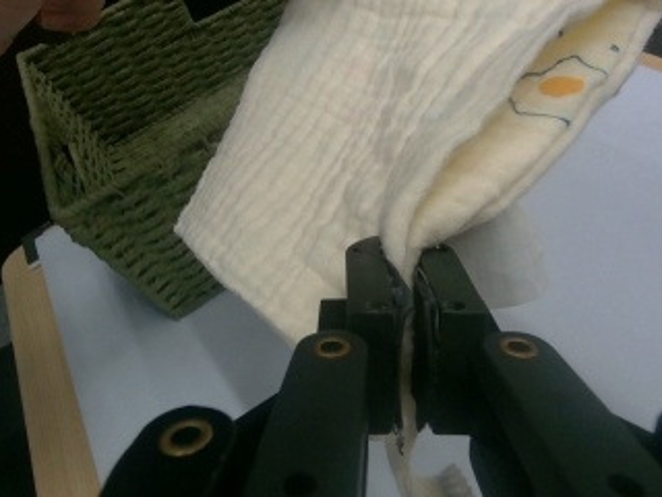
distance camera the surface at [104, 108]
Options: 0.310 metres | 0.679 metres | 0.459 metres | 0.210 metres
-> 0.459 metres
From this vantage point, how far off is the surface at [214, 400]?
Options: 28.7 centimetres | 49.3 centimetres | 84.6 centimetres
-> 28.7 centimetres
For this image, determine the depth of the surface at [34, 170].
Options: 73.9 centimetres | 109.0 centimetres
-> 109.0 centimetres
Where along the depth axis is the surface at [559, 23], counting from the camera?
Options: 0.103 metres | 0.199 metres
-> 0.103 metres
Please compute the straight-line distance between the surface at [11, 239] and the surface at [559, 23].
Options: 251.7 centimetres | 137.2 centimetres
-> 137.2 centimetres
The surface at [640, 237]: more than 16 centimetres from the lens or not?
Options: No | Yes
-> Yes
